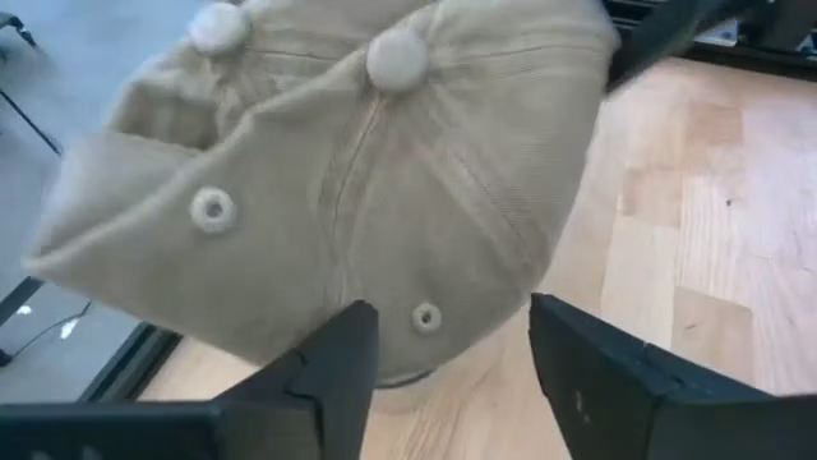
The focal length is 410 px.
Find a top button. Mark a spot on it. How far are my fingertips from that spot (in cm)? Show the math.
Where the fingertips would meet: pixel (450, 307), depth ≈ 11.0 cm
Top button: pixel (398, 58), depth ≈ 10.4 cm
Ahead = object depth - fingertip depth = 10.4 - 11.0 = -0.6 cm
Right of the fingertips ≈ -1.3 cm
Down from the fingertips ≈ -6.4 cm
Total distance = √(ahead² + right² + down²) = √((-0.6)² + (-1.3)² + (-6.4)²) = 6.6 cm
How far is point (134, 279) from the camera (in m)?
0.103
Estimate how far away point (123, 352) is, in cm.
25.2
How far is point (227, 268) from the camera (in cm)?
10.7
